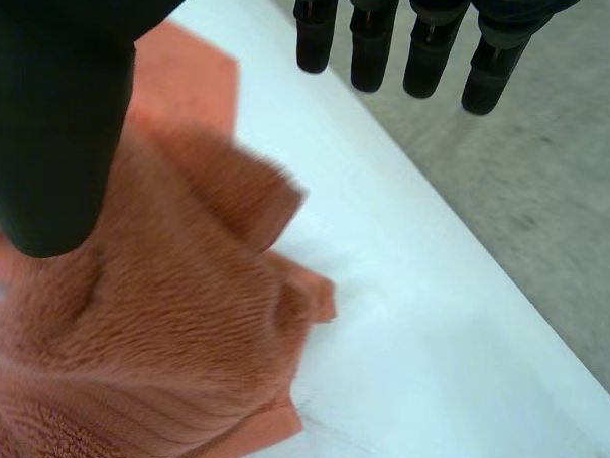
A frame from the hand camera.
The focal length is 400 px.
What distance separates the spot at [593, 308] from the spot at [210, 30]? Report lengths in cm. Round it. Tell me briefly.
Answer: It comes to 65 centimetres.
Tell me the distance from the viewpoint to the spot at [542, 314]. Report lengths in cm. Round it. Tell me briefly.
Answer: Roughly 60 centimetres.
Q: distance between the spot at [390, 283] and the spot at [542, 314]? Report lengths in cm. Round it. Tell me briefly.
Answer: 36 centimetres
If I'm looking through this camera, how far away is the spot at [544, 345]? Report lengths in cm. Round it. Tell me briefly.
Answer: 53 centimetres or so.
